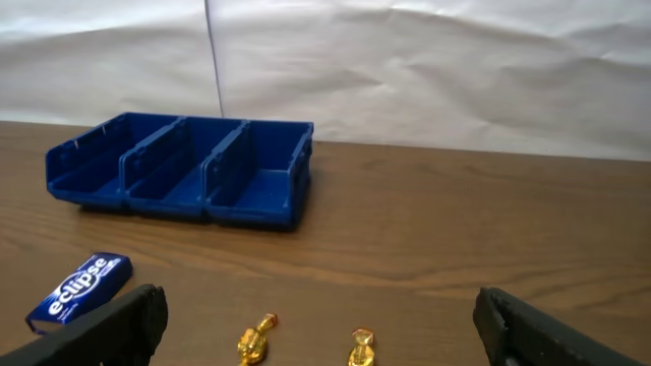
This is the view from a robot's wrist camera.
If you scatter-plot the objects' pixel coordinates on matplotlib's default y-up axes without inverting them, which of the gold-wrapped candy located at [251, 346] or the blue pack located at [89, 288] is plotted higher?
The gold-wrapped candy
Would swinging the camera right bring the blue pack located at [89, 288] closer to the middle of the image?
No
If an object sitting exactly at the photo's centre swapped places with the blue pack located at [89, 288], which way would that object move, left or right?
Left
